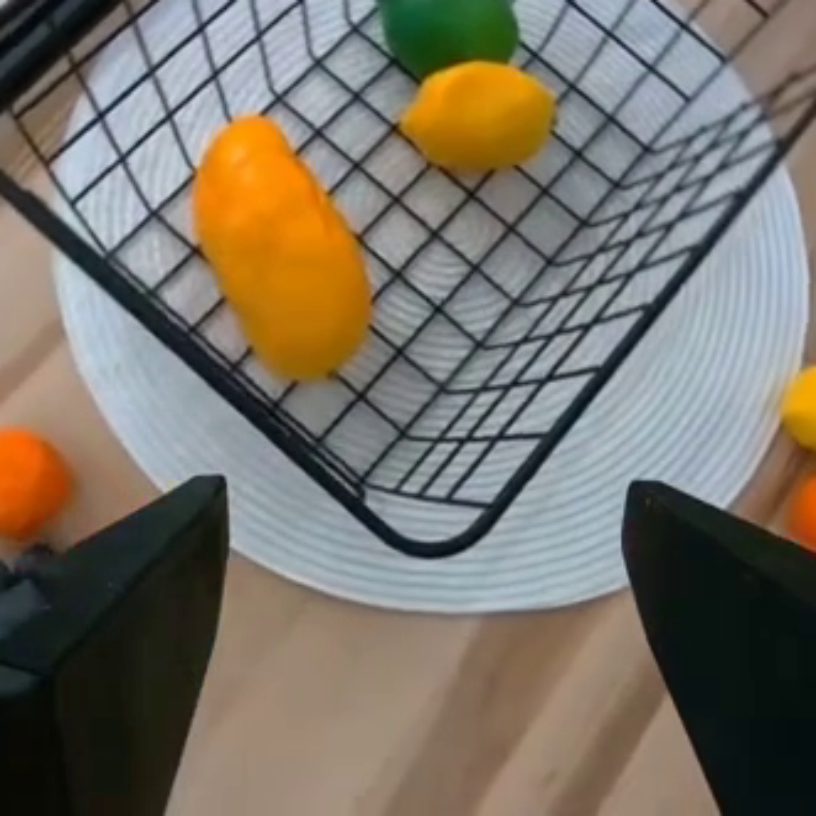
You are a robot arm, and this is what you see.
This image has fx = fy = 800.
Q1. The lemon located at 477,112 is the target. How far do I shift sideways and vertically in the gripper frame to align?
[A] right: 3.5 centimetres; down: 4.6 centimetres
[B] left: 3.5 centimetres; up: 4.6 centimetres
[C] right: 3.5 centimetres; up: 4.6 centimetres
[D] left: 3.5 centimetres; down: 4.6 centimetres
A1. C

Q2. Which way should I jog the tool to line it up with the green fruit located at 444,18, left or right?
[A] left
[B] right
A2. B

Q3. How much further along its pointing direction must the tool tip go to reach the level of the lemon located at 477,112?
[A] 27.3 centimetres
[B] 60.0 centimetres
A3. A

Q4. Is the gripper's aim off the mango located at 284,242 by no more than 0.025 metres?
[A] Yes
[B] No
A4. B

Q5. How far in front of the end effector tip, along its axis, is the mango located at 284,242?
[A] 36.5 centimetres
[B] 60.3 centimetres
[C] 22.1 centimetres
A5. C

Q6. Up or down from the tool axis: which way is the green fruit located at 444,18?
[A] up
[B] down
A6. A

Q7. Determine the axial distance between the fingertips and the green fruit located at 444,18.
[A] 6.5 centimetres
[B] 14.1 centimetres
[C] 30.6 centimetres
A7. C

